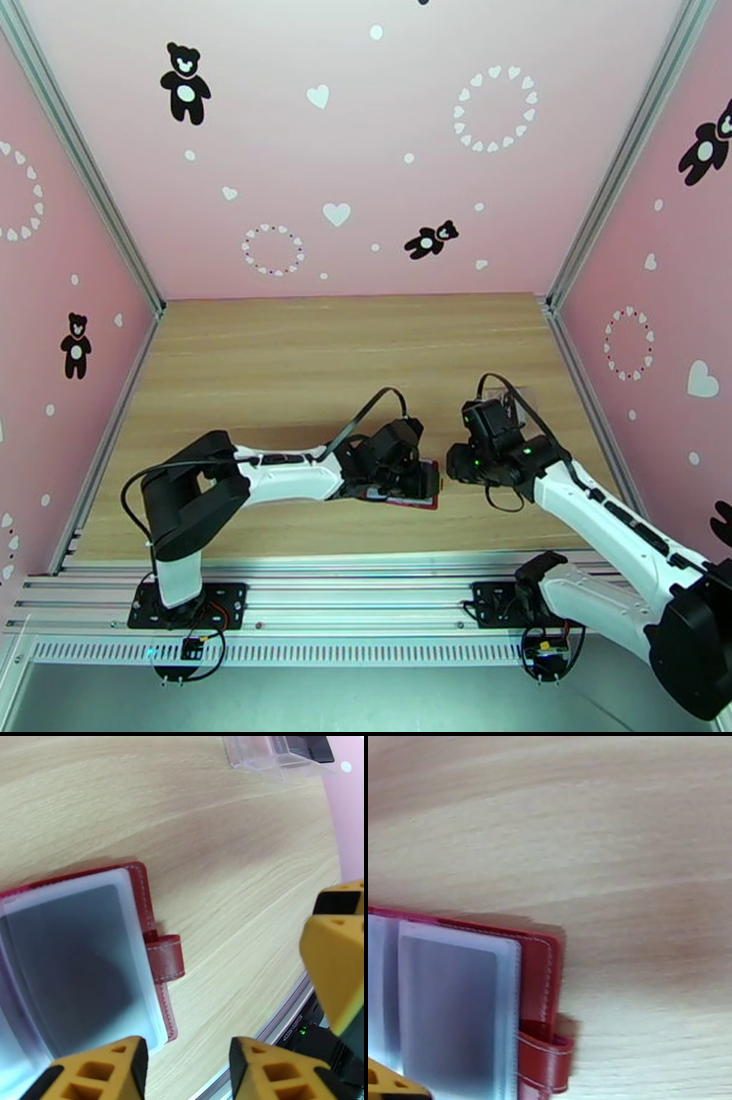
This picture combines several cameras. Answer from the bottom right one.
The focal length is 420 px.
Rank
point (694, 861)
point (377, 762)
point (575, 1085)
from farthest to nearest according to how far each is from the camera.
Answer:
point (377, 762), point (575, 1085), point (694, 861)

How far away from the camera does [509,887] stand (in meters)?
0.171

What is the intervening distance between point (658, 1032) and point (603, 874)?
6.6 centimetres

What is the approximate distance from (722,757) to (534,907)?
0.096m

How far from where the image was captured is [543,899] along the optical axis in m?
0.167

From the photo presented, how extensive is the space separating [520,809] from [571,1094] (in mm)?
123

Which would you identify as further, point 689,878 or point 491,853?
point 491,853

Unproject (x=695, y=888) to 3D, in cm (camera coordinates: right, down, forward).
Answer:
(5.4, -1.1, 14.8)

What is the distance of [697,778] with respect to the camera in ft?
0.474

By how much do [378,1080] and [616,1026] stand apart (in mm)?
99

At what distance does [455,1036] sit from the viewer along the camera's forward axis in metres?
0.169

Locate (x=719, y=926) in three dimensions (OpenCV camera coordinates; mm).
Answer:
(63, 3, 145)

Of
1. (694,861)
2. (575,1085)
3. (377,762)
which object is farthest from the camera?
(377,762)

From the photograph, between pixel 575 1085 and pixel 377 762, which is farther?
pixel 377 762

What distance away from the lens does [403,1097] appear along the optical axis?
0.455ft

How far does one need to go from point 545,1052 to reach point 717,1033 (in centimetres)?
6.8

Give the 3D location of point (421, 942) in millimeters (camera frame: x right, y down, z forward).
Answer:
(-56, 10, 173)

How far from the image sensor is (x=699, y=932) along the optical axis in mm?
148

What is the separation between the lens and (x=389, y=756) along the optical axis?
0.189 metres

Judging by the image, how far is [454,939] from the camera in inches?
6.58

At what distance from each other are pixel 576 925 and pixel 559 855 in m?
0.029

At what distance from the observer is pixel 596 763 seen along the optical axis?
0.156 meters
